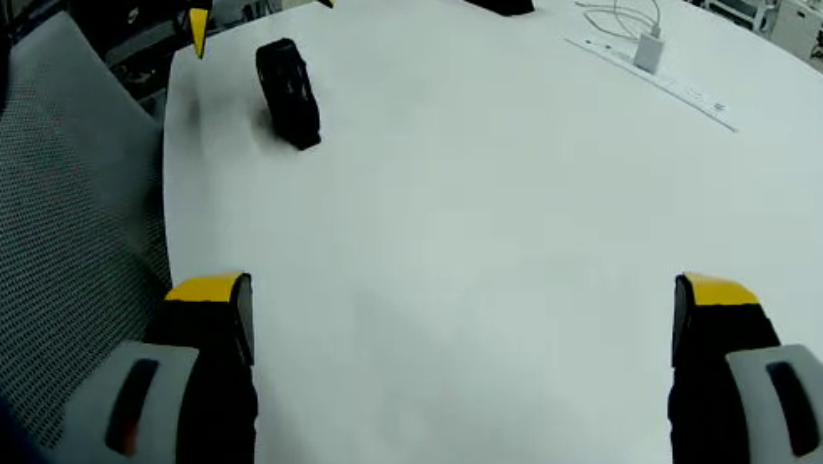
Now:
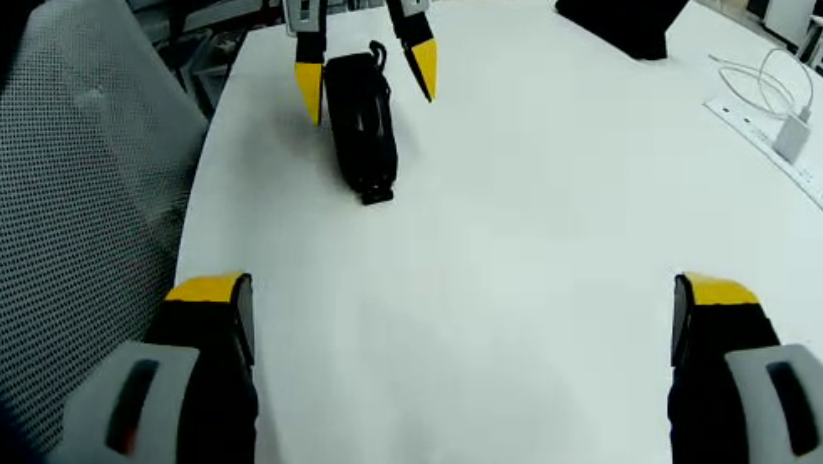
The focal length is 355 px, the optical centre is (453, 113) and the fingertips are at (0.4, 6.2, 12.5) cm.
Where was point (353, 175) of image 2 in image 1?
[289, 132]
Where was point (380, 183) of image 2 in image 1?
[309, 134]
